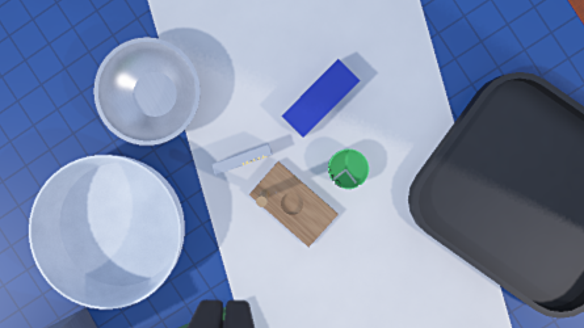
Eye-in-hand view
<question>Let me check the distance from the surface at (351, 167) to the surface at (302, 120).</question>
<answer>about 0.07m</answer>
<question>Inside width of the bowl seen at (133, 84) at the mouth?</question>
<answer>about 0.09m</answer>
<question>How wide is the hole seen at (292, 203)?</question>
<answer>about 0.02m</answer>
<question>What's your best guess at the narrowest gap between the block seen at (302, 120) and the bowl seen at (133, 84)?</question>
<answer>about 0.08m</answer>
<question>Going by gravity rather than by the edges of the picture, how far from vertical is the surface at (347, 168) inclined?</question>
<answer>about 90 deg</answer>
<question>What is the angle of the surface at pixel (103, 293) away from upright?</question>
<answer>about 11 deg</answer>
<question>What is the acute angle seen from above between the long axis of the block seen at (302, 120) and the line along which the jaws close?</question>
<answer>about 46 deg</answer>
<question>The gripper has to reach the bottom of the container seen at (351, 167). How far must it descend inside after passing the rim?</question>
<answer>about 0.02m</answer>
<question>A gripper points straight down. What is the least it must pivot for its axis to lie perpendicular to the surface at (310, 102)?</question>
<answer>about 0 deg</answer>
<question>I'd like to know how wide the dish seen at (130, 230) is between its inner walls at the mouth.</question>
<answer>about 0.14m</answer>
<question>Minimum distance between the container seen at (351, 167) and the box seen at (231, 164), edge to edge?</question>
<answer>about 0.05m</answer>
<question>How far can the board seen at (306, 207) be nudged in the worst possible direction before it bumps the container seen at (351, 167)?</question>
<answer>about 0.02m</answer>
